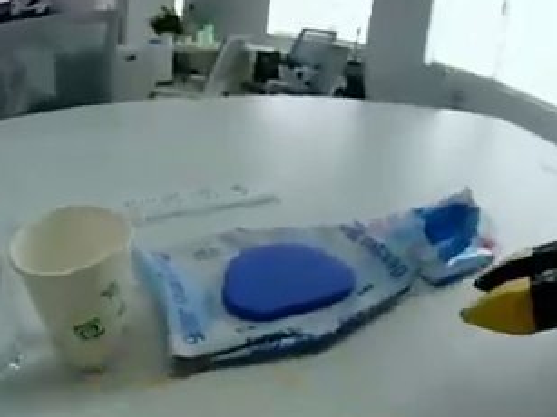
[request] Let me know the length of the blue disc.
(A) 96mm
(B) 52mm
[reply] A
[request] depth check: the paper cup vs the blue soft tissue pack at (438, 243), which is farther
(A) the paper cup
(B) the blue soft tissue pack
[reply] B
